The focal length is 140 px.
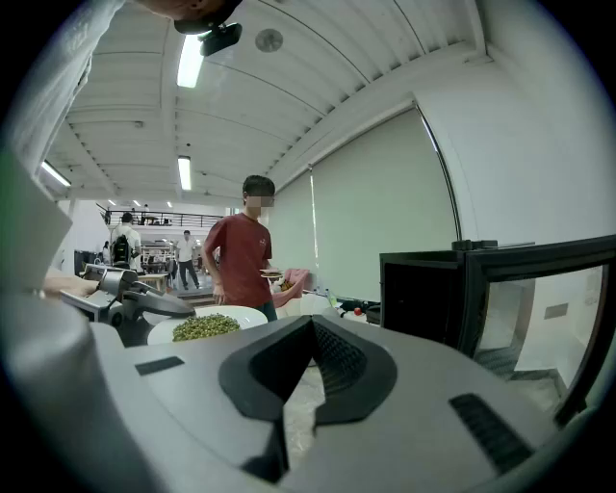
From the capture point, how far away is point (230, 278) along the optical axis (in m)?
0.797

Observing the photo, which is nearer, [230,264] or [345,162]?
[230,264]

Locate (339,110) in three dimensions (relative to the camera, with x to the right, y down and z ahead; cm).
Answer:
(34.9, -163.7, 137.4)

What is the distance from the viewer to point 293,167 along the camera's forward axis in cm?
230.1

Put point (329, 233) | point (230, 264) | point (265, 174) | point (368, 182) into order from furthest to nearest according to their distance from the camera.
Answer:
point (265, 174), point (329, 233), point (368, 182), point (230, 264)

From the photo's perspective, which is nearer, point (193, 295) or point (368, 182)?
point (368, 182)

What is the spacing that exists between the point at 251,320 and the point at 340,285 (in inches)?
65.56

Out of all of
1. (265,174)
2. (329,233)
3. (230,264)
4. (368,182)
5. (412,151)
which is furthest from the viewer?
(265,174)

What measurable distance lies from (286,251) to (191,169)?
8.308 feet

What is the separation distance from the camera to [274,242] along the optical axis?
3.050 m

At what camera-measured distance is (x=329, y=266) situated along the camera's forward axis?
1.876 metres

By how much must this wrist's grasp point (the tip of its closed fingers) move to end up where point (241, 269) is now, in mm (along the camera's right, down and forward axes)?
(-408, 87, 717)

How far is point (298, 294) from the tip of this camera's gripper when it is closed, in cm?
190.3

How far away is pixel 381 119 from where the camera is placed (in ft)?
3.952

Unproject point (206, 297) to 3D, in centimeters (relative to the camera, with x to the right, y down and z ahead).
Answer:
(-248.8, 122.9, 297.2)

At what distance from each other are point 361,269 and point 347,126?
5.509 feet

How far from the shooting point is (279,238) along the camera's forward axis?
289.1 cm

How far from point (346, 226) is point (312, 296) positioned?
0.923 m

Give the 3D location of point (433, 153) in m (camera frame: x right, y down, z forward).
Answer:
(1.063, -0.796, 0.912)

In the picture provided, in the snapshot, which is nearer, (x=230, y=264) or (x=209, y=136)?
(x=230, y=264)

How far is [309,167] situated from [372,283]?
6.299 ft

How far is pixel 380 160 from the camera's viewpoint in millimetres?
1308

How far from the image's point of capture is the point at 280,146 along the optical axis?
2.110 meters

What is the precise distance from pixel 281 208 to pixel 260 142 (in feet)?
4.190

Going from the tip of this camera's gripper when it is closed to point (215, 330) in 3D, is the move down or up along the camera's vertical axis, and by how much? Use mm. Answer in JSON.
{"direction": "down", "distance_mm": 50}

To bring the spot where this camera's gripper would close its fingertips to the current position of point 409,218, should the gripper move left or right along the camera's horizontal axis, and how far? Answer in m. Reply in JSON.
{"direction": "right", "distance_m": 0.882}

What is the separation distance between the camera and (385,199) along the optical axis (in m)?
1.302
